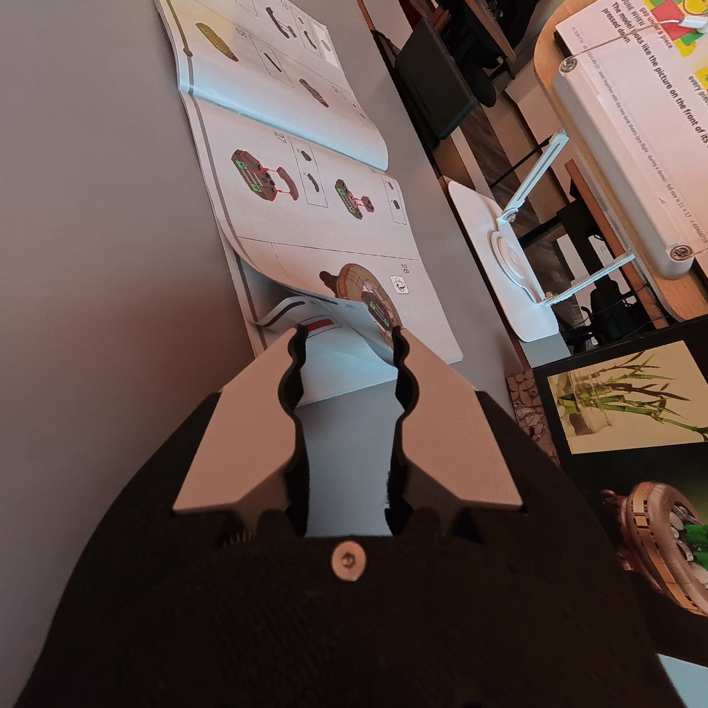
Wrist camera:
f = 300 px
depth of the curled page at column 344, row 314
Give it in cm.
Approximately 12.7 cm
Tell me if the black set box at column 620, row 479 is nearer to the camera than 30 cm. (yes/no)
Yes
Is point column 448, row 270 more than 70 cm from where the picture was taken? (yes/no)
No
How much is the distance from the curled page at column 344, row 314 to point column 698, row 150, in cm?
Approximately 32.0 cm
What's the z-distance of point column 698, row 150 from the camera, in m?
Approximately 0.229 m
